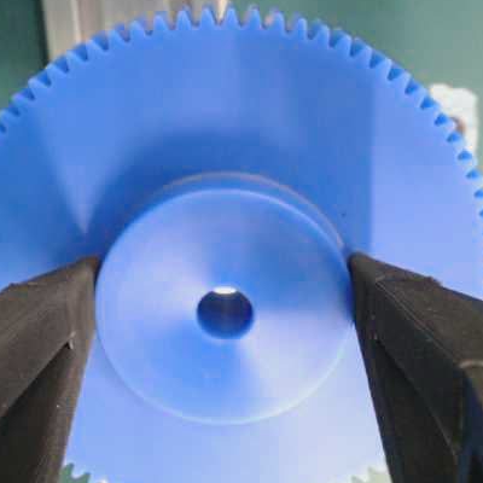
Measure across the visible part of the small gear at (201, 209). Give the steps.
Physical span ≈ 11.4 cm
Edges: (84, 43), (381, 464)
Span in the image = √((381 − 84)² + (464 − 43)²) = 515 px
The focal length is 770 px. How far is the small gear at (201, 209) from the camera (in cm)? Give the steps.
Depth = focal length × physical span ÷ span in the image = 770 × 11.4 ÷ 515 = 17.0 cm
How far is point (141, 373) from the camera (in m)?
0.160
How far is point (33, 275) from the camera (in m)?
0.169
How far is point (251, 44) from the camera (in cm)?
15.4
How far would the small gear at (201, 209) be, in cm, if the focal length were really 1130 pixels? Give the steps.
Depth = focal length × physical span ÷ span in the image = 1130 × 11.4 ÷ 515 = 25.0 cm
